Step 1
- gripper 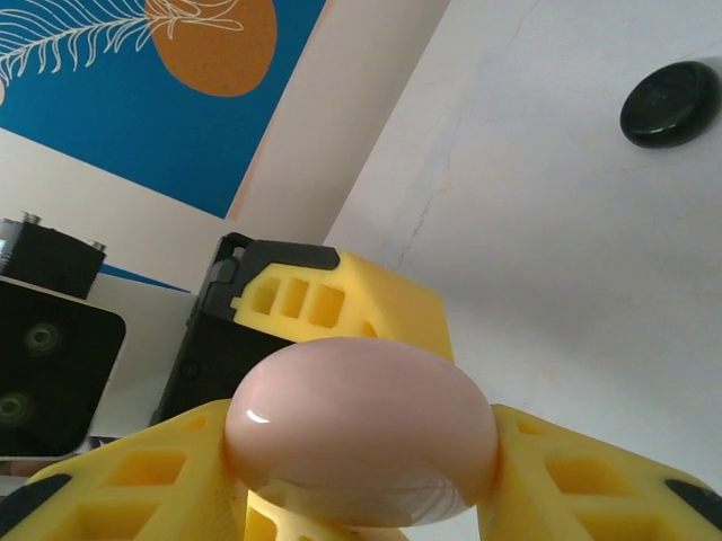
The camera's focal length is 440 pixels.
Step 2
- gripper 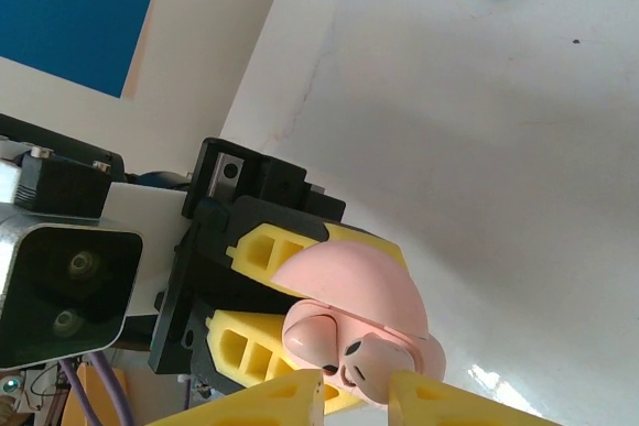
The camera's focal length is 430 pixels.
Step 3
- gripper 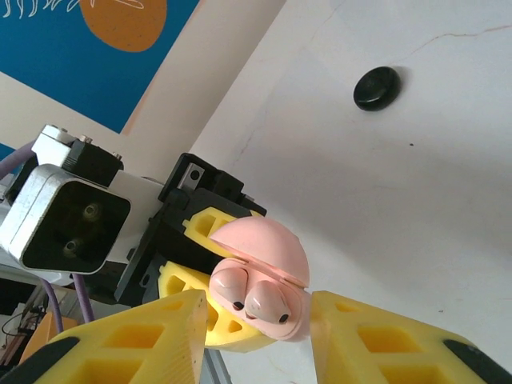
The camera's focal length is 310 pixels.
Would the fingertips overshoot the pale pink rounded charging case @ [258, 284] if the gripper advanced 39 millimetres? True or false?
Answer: True
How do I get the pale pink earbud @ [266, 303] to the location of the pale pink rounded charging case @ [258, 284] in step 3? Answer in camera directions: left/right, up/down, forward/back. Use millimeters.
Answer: left 2 / up 5 / forward 6
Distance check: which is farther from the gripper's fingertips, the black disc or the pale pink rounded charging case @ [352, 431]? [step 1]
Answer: black disc
